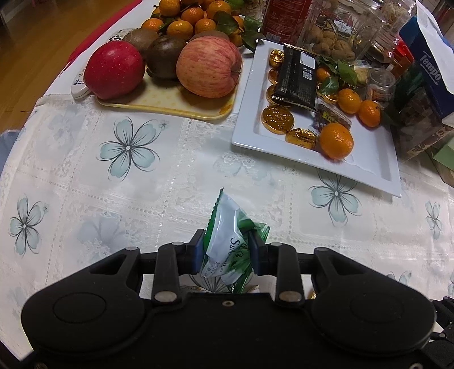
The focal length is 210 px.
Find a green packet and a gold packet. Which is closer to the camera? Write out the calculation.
Green packet: pixel (226, 250), depth ≈ 13.3 cm
Gold packet: pixel (278, 119), depth ≈ 24.7 cm
Compare the depths: 13.3 < 24.7
Answer: green packet
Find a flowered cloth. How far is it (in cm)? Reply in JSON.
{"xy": [93, 181], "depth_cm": 20.4}
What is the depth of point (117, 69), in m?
0.193
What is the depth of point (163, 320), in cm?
4.9
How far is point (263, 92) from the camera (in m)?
0.264
